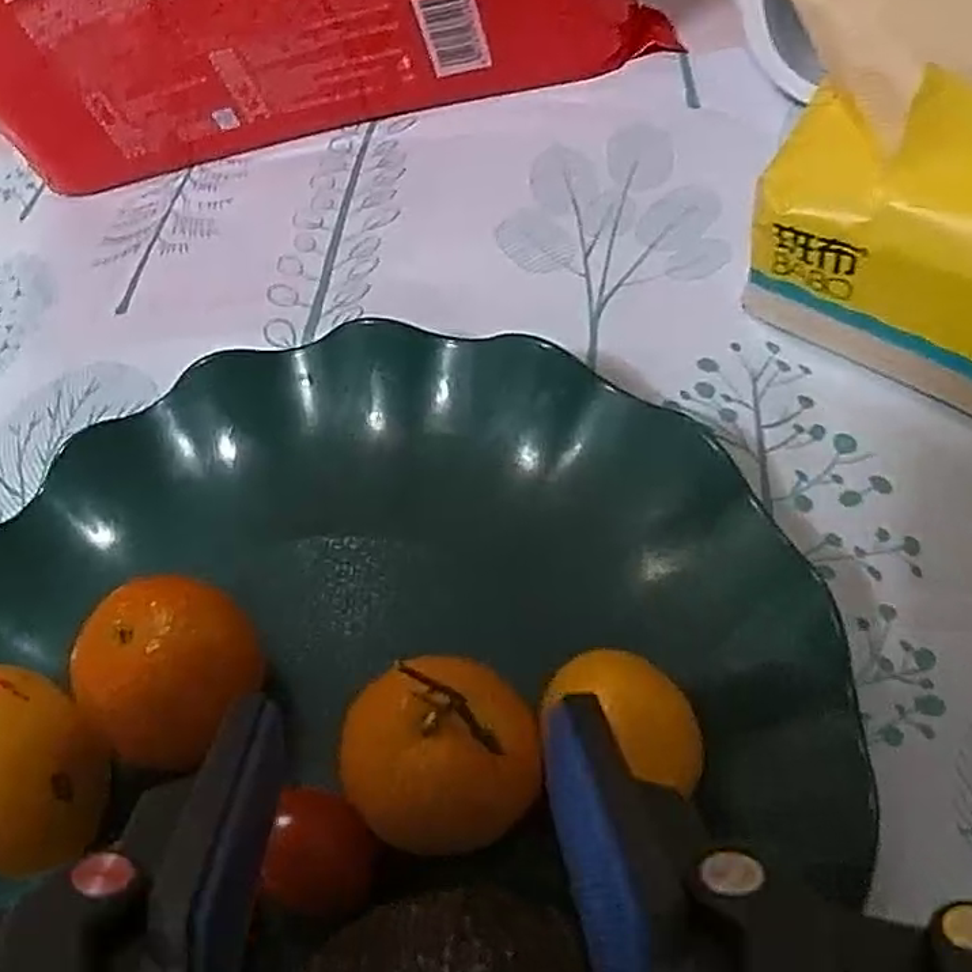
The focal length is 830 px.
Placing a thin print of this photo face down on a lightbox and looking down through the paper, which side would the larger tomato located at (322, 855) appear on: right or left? right
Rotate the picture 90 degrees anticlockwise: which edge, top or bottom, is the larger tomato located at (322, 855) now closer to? bottom
